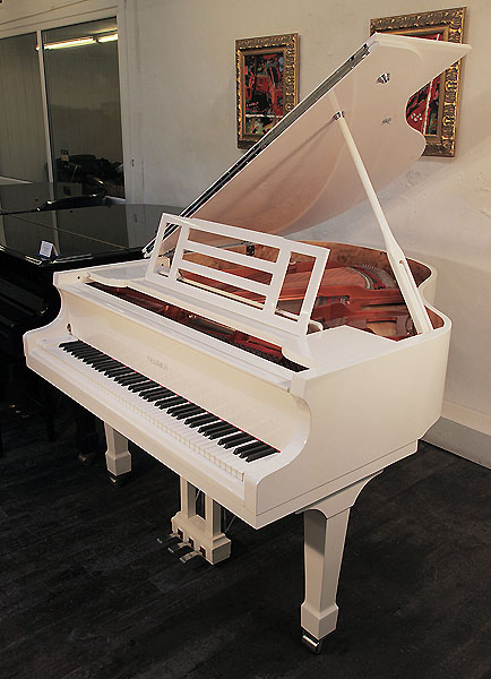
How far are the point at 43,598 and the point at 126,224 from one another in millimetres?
2213

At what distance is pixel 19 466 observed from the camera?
3127 millimetres

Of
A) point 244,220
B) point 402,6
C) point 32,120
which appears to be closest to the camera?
point 244,220

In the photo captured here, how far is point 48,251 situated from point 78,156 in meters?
3.47

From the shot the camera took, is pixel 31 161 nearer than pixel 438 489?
No

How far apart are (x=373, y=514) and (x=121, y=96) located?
12.8 feet

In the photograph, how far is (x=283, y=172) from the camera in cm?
234

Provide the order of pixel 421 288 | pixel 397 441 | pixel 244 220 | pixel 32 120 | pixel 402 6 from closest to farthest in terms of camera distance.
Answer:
1. pixel 397 441
2. pixel 421 288
3. pixel 244 220
4. pixel 402 6
5. pixel 32 120

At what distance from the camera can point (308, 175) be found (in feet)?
8.04

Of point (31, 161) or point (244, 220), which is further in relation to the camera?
point (31, 161)

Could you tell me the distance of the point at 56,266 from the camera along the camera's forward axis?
292 centimetres

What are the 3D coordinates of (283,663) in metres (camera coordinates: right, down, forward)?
(0.12, 1.01, 2.05)

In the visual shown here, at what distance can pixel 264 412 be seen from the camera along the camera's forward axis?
181cm

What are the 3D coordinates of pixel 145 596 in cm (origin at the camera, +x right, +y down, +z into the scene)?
(-35, 91, 231)

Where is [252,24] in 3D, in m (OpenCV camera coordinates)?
(0.05, -1.94, 4.05)

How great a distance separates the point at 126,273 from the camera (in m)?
2.59

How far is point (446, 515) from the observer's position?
2.85 meters

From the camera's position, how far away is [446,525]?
2777 mm

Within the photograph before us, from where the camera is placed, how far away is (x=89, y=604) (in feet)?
7.46

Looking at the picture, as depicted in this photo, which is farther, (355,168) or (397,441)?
(355,168)

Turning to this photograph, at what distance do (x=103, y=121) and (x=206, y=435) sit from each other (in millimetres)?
4467

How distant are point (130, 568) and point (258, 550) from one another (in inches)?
19.5

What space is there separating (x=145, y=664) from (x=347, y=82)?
1.83 meters
